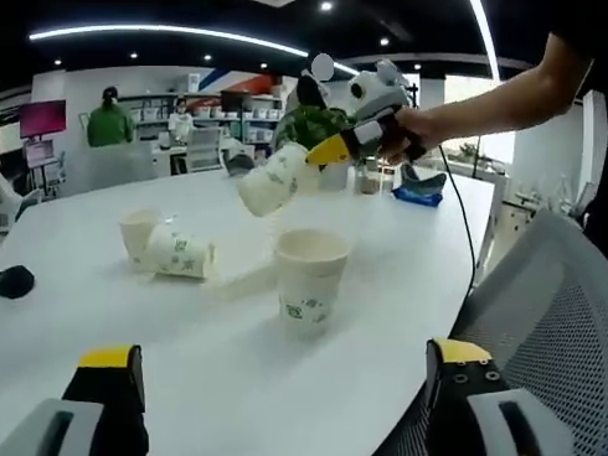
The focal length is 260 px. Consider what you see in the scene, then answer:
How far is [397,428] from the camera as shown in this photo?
0.531 ft

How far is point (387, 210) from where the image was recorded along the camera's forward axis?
0.719 metres

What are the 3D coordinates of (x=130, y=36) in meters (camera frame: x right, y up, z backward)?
(-2.855, 3.269, -2.808)

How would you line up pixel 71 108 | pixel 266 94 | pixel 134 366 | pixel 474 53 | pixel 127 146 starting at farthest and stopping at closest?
pixel 266 94 → pixel 474 53 → pixel 71 108 → pixel 127 146 → pixel 134 366

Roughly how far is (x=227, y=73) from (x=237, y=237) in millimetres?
6171

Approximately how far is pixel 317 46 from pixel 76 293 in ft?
18.879

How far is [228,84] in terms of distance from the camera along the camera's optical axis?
17.487 feet

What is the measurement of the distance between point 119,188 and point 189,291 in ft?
2.768

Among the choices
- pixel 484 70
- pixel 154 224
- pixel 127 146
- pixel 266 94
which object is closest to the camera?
pixel 154 224

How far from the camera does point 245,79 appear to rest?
216.35 inches

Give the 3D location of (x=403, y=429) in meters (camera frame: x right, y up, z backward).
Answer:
(0.088, -0.168, -0.160)

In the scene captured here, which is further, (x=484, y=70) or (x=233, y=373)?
(x=484, y=70)

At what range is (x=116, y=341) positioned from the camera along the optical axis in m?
0.212

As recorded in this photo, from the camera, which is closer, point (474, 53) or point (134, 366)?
point (134, 366)

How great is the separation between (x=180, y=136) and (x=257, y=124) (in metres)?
2.450

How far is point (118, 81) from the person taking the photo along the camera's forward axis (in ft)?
11.384

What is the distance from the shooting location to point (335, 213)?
66.2 centimetres

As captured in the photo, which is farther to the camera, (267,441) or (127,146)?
(127,146)

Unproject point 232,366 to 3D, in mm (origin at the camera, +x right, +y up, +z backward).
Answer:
(-65, -131, -217)

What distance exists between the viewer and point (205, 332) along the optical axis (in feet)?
0.833

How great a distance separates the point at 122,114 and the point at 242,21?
285.3cm

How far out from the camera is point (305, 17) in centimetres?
328.2

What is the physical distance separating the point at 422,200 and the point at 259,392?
2.519ft
